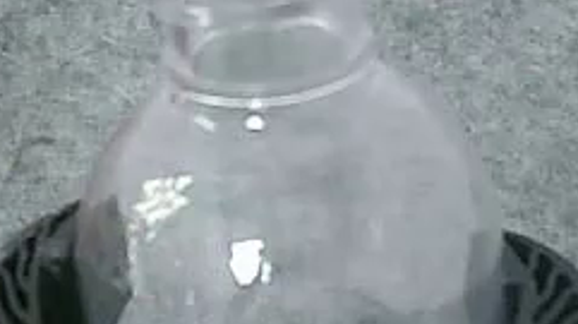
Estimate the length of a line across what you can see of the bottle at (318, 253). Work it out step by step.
True size ≈ 4.5 cm
Edges: (77, 253), (500, 253)
Apparent size = 500 − 77 = 423 px
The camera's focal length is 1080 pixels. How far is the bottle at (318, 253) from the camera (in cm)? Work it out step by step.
Depth = focal length × true size / apparent size = 1080 × 4.5 / 423 = 11.5 cm
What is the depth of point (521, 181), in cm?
26.9
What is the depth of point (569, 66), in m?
0.293
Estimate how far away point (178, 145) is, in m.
0.112
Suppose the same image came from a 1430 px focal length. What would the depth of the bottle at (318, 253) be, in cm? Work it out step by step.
Depth = focal length × true size / apparent size = 1430 × 4.5 / 423 = 15.2 cm
